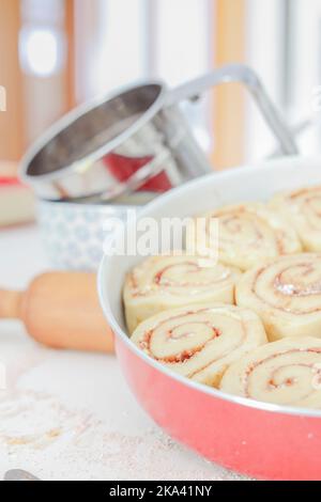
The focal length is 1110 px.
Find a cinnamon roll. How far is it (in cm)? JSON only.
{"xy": [200, 339], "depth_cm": 59.6}
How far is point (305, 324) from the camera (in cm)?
59.8
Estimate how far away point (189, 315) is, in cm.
62.1
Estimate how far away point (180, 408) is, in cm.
53.8
